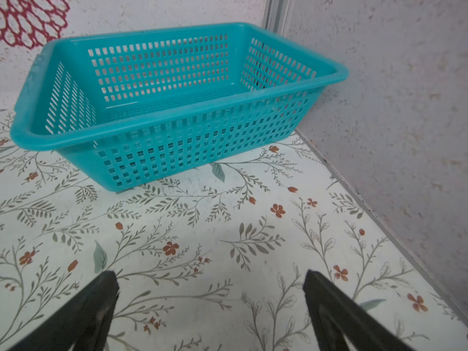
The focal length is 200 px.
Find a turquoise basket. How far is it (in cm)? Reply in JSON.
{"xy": [146, 104], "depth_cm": 37.4}
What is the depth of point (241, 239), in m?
0.209
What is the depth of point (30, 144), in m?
0.141
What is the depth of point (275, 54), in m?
0.332
